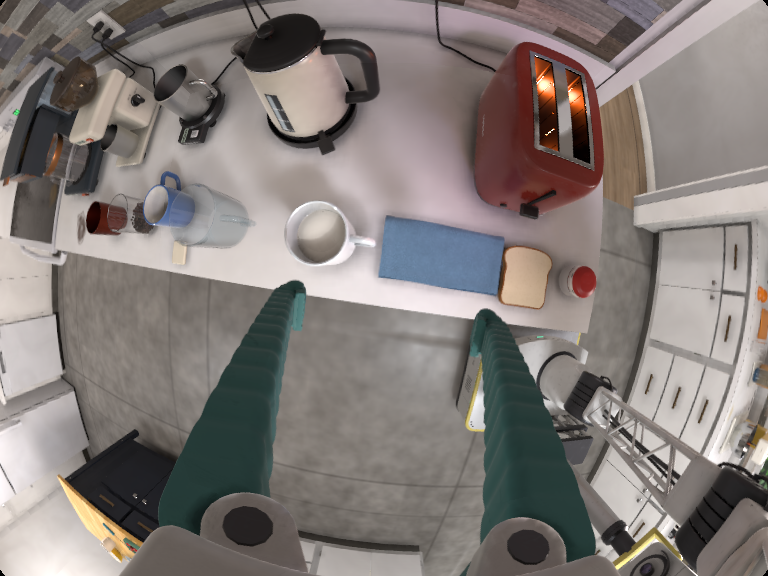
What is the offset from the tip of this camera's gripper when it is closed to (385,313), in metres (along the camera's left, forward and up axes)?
(-0.002, 1.137, -0.098)

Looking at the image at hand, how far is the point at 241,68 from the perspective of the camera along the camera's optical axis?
1.550 feet

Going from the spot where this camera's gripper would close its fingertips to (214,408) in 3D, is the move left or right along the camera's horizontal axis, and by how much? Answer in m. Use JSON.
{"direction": "left", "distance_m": 0.058}

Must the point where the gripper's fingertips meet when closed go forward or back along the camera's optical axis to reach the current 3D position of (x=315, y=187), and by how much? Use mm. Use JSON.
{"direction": "forward", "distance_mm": 196}

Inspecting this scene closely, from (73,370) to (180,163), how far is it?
9.736 feet

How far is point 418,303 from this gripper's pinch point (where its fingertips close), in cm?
21.8

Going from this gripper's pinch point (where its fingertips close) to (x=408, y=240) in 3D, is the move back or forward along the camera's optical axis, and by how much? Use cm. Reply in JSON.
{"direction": "forward", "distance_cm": 19.3}

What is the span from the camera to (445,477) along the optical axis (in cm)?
152.2

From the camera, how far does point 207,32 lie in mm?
420

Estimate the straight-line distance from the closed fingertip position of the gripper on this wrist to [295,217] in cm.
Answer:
20.7

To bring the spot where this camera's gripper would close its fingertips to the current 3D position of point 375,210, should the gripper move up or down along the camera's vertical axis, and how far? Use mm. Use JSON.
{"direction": "up", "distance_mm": 169}

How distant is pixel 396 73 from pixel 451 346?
1270 mm

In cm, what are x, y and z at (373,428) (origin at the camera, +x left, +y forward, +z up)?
(5.9, 149.2, -79.5)

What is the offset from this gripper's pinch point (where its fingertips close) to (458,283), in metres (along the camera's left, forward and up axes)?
(-0.127, 0.197, 0.038)

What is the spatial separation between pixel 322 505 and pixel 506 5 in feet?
8.144

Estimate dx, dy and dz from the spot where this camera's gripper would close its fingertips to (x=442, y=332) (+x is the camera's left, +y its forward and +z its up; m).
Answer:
(-0.295, 1.142, -0.199)

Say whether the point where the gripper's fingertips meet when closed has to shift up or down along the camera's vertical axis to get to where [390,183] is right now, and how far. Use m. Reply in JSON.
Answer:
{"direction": "up", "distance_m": 0.219}

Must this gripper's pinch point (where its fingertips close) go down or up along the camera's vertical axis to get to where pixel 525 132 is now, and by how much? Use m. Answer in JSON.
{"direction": "up", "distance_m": 0.231}

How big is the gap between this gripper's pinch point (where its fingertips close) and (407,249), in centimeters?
22.0

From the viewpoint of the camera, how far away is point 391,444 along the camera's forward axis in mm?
1501
